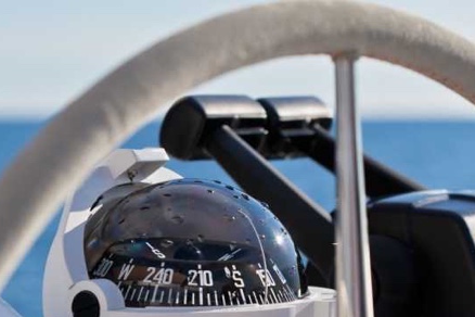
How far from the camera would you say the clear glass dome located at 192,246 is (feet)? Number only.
4.3
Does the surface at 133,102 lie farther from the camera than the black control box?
nope
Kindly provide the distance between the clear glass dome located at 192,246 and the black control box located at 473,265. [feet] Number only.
1.0
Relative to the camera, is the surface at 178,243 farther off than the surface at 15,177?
yep
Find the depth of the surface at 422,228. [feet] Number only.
5.2
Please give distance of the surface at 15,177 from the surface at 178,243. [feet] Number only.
1.5
